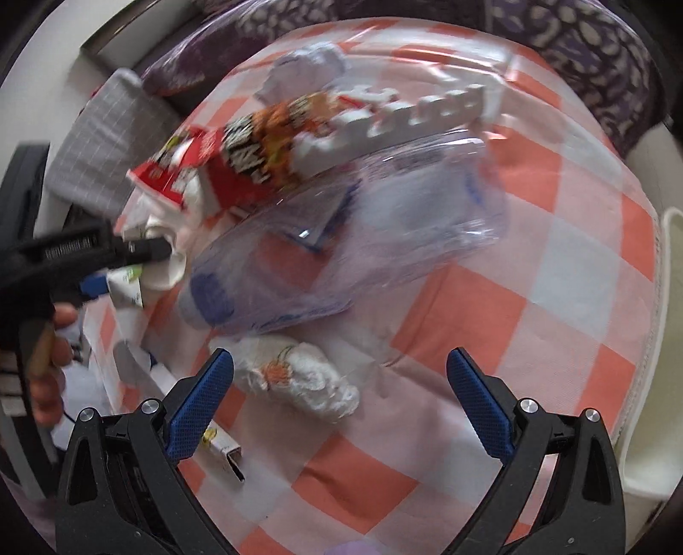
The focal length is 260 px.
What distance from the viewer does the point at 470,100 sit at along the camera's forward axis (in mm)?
128

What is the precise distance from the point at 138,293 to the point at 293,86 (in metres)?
0.206

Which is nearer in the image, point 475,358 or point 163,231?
point 475,358

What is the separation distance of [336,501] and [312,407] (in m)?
0.072

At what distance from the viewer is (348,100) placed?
0.357 feet

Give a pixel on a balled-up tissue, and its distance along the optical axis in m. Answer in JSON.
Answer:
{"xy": [305, 72], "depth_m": 0.171}

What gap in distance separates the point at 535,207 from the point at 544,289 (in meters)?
0.051

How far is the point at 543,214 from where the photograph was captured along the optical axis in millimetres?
120

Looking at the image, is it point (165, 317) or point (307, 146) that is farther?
point (165, 317)

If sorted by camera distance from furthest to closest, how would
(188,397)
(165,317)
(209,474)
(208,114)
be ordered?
(208,114), (165,317), (209,474), (188,397)

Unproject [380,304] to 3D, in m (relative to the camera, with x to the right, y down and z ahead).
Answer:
(0.021, 0.014, 0.141)

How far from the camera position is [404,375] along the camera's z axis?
0.418 ft

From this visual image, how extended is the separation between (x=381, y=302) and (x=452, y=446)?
0.290 feet

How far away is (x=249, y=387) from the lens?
0.125 metres

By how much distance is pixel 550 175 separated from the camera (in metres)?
0.122

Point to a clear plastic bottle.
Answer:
(342, 252)

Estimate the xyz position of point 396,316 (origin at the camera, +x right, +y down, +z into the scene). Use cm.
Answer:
(2.9, 2.0, 13.7)

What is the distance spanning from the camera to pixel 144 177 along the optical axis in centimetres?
19.0

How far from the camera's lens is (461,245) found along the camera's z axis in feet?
0.437
